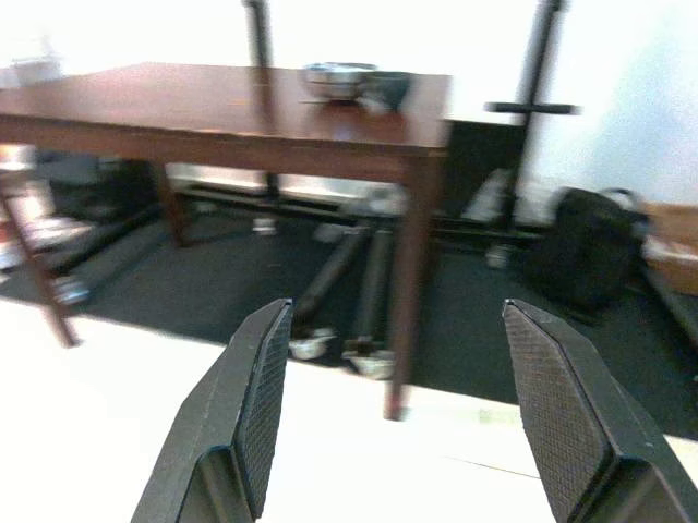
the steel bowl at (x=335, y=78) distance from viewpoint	86.8 cm
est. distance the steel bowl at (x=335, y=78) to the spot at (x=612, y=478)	89.0 cm
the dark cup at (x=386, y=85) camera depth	83.4 cm
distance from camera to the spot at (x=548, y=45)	122.8 cm
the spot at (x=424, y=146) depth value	66.1 cm
